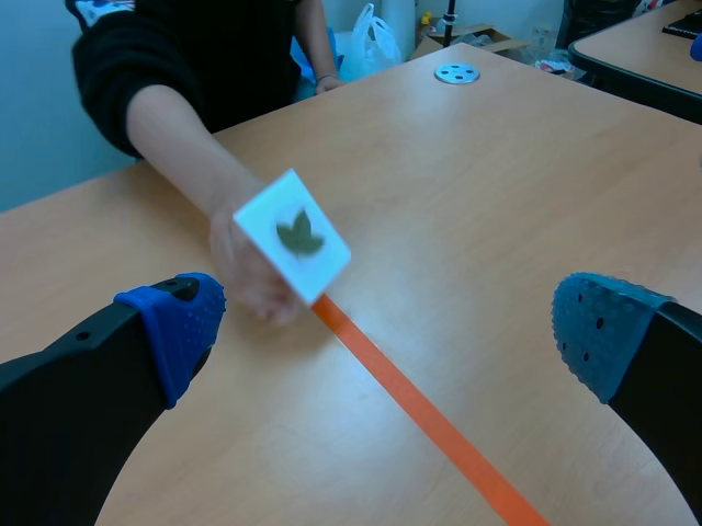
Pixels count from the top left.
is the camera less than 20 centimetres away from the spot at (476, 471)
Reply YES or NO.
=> NO
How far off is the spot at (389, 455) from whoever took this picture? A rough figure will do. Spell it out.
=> thirty-one centimetres
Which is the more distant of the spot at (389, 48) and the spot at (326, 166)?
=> the spot at (389, 48)
